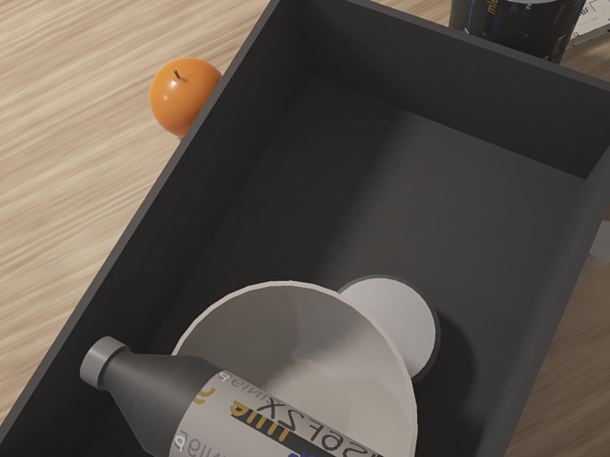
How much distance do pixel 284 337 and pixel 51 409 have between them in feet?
0.517

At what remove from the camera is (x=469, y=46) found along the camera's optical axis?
426 mm

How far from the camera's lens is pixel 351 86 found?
55.2 cm

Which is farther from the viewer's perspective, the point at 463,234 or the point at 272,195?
the point at 272,195

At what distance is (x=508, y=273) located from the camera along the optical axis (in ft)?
1.589

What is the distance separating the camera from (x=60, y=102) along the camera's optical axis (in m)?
0.595

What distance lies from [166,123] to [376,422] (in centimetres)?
28.8

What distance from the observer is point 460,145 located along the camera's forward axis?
20.69 inches

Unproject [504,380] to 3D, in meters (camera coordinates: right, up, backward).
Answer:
(0.133, -0.102, -0.426)

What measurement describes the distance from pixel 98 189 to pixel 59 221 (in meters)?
0.043

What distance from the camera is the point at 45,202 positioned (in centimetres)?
56.0

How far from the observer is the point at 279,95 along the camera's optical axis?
525 mm

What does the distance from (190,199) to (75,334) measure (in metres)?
0.123

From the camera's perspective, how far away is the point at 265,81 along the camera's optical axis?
49.0 cm

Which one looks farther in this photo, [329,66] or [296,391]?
[329,66]

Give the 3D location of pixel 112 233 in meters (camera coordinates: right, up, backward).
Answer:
(-0.164, -0.004, -0.541)

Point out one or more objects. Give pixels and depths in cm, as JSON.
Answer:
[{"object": "bottle", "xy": [206, 409], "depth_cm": 33.9}]

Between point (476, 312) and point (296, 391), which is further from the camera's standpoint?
point (476, 312)
